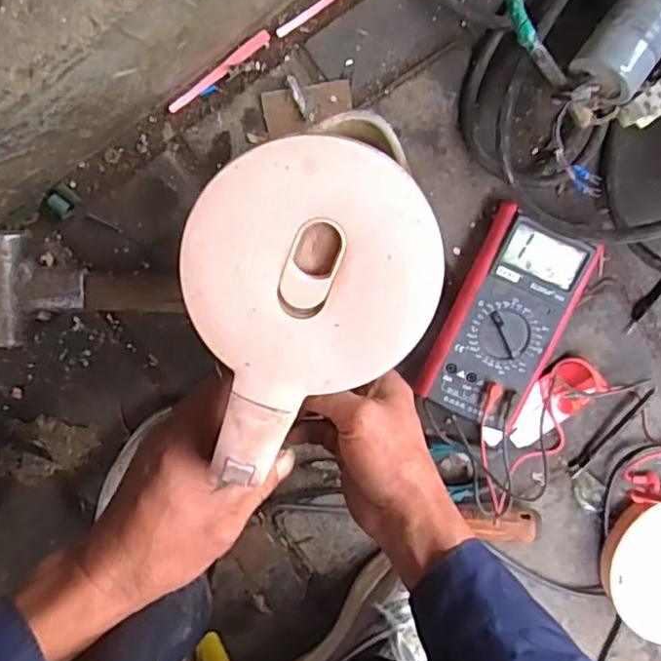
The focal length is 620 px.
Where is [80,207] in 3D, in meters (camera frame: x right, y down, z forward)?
(-0.207, -0.103, 0.508)

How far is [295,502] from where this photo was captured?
573 mm

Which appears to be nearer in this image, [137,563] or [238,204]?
[238,204]

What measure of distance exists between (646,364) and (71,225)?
0.514 m

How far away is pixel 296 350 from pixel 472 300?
0.778 ft

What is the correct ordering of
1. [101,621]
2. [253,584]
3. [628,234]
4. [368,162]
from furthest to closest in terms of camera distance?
[253,584] > [628,234] > [101,621] > [368,162]

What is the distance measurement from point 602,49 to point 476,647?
38.7cm

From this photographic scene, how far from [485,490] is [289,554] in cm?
18.8

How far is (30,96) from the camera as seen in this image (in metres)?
0.337

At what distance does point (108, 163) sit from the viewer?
507 millimetres

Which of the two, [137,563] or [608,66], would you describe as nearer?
[137,563]

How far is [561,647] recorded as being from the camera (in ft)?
1.150

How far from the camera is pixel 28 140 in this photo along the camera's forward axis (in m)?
0.390

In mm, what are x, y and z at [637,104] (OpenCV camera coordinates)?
(237, -175, 455)

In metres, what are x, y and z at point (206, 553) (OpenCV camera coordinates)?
(-0.068, 0.120, 0.356)

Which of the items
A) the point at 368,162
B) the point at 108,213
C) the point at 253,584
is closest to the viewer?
the point at 368,162

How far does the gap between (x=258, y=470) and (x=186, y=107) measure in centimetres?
31.6

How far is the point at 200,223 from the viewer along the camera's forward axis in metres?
0.293

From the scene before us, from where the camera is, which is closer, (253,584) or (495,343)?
(495,343)

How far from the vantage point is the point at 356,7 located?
0.477 metres

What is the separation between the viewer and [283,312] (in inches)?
12.00

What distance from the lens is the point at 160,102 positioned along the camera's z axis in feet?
1.594

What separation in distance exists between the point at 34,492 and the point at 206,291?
371 mm
